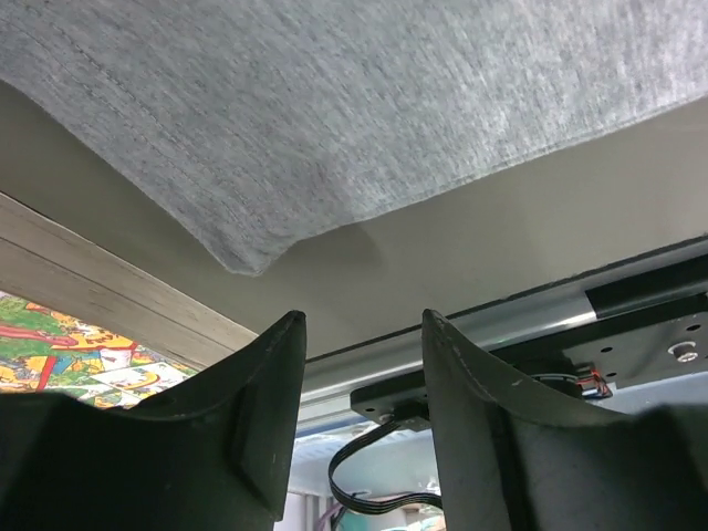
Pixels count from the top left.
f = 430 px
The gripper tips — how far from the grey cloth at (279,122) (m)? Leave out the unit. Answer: 0.071
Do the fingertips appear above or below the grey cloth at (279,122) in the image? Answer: below
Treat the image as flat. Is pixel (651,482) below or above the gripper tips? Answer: below
